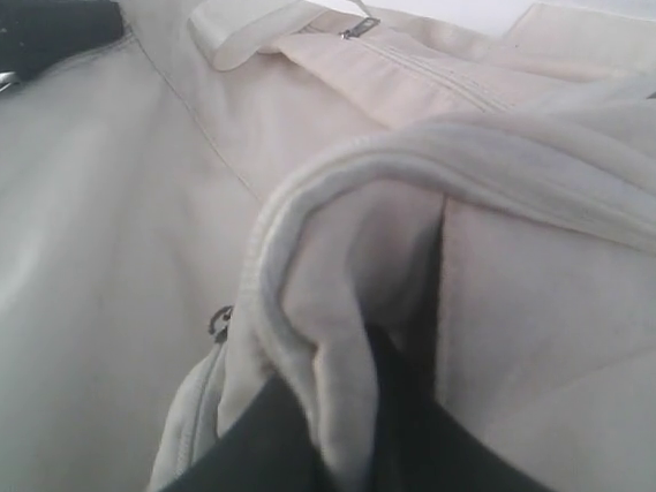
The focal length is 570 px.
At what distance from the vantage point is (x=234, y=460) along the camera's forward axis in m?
0.074

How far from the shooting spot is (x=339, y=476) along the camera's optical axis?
76 mm

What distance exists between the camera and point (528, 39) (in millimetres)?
347

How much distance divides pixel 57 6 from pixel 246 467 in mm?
349

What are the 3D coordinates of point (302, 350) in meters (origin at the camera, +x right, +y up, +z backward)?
(-0.004, -0.018, -0.097)

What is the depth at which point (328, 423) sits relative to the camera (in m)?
0.083

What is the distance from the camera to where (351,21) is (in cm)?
34.9

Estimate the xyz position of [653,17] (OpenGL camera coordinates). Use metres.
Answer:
(0.185, 0.130, -0.320)

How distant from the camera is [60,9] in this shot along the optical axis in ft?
1.107

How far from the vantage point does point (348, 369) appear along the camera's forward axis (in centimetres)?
9.7

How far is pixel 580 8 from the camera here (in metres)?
0.349

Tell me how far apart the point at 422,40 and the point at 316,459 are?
342 millimetres

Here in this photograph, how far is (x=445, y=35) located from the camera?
0.373 metres

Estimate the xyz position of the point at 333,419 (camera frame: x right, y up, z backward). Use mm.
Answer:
(1, -25, -83)
